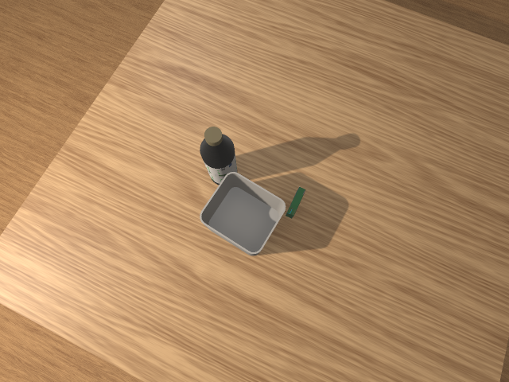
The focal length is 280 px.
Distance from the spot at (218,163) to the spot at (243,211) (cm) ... 15.8
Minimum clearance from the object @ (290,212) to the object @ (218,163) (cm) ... 14.1
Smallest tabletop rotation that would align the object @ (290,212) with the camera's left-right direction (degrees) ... 64
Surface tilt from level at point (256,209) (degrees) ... 0
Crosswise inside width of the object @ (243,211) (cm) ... 11.4
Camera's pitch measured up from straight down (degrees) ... 15
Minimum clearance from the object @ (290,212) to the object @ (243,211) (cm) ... 1.2
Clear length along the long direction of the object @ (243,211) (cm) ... 12.9
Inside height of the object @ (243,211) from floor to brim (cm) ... 9.8
